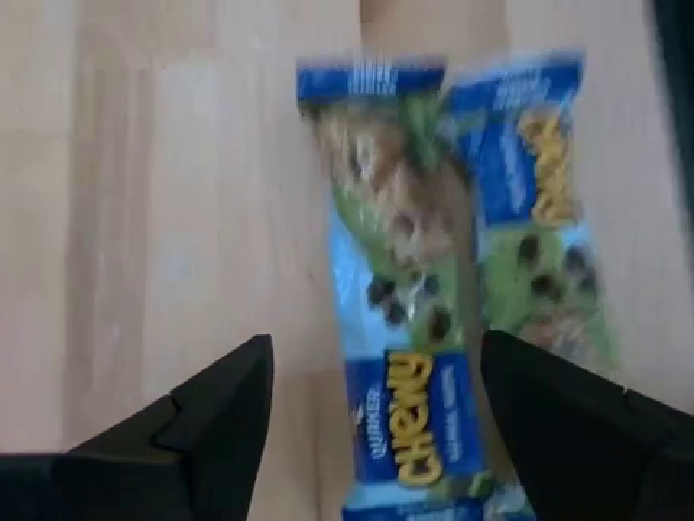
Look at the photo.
From the viewpoint of this photo, the point at (535,330) is 0.125 m away.
Between the point at (378,404) and the point at (224,268), the one that lies farther from the camera is the point at (224,268).
The range from the camera to the point at (81,350) is 0.140 m.
Straight-line distance, the point at (211,326) to the point at (378,404): 0.056 m.
Seen from the camera, the point at (211,326) lies at a depth of 0.141 m.
A straight line from the point at (305,368) to the point at (51,52) would be 0.139 m long.
The distance between the lens and the point at (51,52) is 0.158 m.
